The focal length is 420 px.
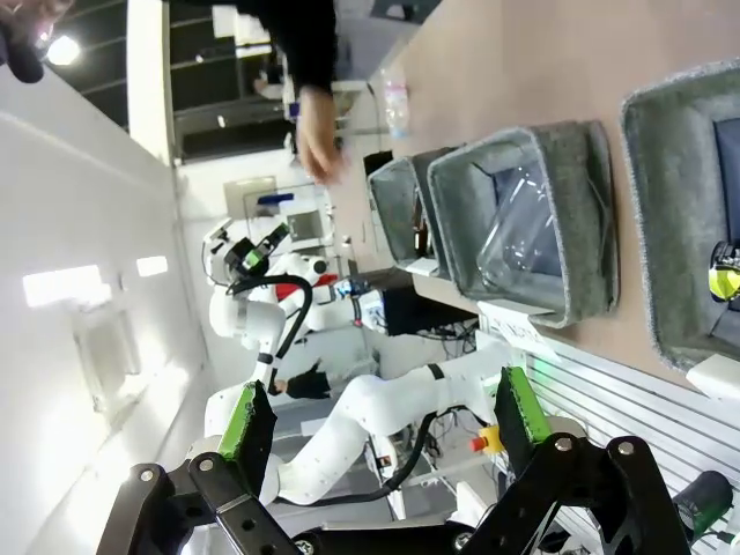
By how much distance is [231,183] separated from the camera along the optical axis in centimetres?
593.4

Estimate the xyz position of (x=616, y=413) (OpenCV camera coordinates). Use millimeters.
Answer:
(431, 224, 627)

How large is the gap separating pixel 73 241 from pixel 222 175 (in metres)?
3.588

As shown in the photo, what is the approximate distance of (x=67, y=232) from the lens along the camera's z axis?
8.117 feet

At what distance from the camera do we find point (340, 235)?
9.296 feet

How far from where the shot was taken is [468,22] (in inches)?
23.05

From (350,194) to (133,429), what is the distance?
243.8cm

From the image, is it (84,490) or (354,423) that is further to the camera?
(84,490)

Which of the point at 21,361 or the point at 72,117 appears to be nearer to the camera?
the point at 21,361

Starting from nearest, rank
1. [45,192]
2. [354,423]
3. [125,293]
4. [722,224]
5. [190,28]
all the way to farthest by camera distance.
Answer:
[722,224]
[354,423]
[45,192]
[125,293]
[190,28]

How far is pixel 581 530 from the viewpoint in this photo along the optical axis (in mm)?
738

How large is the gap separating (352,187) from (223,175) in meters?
4.137

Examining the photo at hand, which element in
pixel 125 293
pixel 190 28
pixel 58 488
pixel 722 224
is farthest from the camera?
pixel 190 28

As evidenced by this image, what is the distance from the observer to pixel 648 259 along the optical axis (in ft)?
0.928

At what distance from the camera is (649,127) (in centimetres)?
26.5

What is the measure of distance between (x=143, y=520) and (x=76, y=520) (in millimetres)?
2562

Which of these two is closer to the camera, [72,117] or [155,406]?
[72,117]

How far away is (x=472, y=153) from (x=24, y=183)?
277.2cm

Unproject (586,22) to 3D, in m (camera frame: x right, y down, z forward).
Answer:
(0.240, -0.292, 0.358)

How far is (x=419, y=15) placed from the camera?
2.311 metres

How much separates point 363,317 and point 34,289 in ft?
6.570

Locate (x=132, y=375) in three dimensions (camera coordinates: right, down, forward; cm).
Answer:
(-198.2, 74.5, 305.9)

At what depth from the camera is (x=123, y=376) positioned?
9.502 feet
